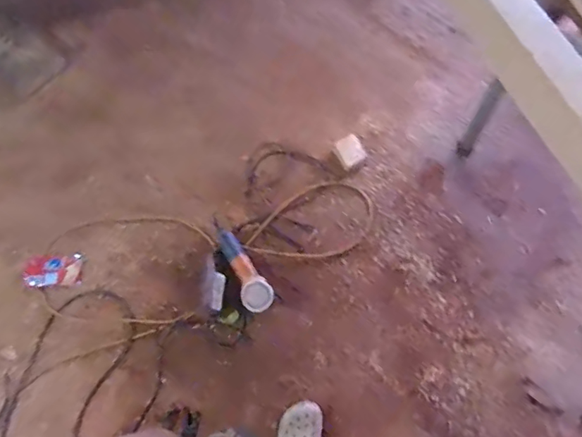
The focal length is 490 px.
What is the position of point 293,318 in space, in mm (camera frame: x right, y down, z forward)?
(7, 287, 1391)

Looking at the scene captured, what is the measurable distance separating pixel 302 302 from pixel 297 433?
0.349 metres

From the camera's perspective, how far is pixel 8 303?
1.399 m

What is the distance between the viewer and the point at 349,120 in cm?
153.4

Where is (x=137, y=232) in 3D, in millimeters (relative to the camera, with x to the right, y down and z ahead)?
(-464, 44, 1472)

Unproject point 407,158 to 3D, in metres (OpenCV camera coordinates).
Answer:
(0.360, -0.184, 1.500)

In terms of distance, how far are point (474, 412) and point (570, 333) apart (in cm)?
32.5

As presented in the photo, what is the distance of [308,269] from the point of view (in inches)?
56.23

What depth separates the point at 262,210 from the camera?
4.893ft

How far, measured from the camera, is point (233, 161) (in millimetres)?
1531

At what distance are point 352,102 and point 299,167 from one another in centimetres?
27.5

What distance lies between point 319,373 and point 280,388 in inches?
4.47

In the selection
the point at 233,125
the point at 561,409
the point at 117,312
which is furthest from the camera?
the point at 233,125

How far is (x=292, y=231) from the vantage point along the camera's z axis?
1.469 m

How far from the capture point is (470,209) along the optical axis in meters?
1.417

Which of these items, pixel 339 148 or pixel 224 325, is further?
pixel 339 148

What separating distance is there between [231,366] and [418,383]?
1.670ft

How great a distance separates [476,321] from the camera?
1342mm

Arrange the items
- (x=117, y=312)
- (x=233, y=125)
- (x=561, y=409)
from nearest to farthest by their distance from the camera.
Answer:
(x=561, y=409) < (x=117, y=312) < (x=233, y=125)

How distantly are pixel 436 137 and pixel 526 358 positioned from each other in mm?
687

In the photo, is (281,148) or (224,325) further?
(281,148)

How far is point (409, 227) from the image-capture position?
1.441m
